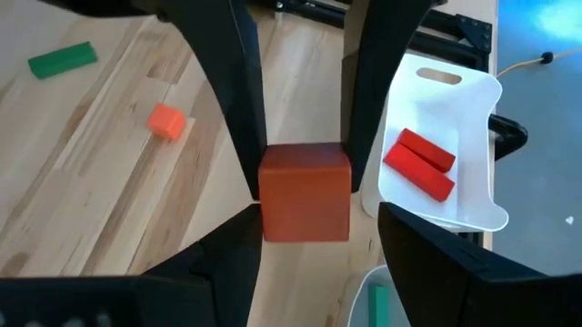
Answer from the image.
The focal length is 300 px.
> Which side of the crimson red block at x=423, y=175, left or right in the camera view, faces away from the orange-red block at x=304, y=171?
right
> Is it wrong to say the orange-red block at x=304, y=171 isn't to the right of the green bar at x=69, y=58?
yes
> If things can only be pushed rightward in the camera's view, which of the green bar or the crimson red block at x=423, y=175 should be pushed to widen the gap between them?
the crimson red block
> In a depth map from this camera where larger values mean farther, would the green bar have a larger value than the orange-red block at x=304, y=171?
yes
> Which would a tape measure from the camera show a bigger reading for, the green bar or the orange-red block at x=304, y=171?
the green bar
